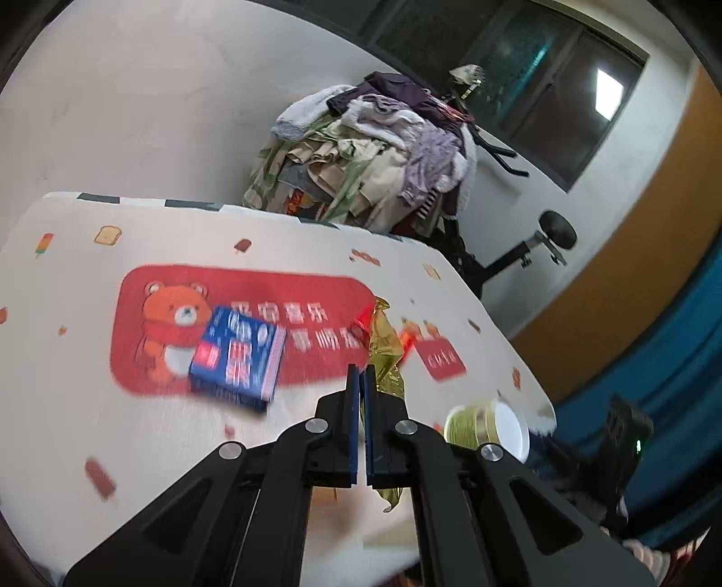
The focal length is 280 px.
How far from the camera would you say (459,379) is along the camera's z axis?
0.419 m

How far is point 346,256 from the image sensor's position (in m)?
0.515

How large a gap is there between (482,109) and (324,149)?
4.553ft

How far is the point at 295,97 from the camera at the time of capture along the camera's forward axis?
87.0 cm

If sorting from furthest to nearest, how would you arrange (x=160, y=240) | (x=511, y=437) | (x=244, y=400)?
(x=160, y=240)
(x=244, y=400)
(x=511, y=437)

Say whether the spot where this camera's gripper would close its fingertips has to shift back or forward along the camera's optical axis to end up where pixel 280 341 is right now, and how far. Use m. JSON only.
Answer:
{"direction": "forward", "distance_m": 0.137}

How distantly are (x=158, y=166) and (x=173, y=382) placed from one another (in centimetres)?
95.8

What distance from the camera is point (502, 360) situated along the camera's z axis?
0.527 m

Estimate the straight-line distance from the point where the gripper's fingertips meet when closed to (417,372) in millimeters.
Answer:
280

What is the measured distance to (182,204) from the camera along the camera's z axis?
0.393m

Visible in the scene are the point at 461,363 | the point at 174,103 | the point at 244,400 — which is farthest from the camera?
the point at 174,103

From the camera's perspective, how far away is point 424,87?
50.65 inches

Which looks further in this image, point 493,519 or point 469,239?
point 469,239

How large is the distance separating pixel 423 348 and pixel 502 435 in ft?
0.802

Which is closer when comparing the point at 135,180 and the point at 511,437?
the point at 511,437

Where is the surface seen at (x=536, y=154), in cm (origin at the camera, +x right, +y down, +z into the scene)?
(99.8, -81.6, 116.5)

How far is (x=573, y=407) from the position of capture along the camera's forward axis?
655 mm

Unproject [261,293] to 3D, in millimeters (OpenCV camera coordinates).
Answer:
(-129, -9, 353)

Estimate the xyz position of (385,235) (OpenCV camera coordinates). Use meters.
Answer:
(0.066, -0.159, 0.671)

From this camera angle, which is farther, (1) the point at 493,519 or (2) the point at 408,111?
(2) the point at 408,111

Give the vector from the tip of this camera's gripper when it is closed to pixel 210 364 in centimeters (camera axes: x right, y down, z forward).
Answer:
(-12.9, 2.1, 8.2)

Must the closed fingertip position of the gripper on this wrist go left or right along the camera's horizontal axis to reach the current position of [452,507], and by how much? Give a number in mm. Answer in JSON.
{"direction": "right", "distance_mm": 21}

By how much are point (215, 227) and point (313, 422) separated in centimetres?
41.3

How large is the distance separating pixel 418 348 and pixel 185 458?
0.353 meters

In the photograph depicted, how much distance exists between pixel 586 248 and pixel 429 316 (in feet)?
3.773

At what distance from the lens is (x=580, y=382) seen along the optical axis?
0.691m

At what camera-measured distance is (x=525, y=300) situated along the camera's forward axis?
4.243ft
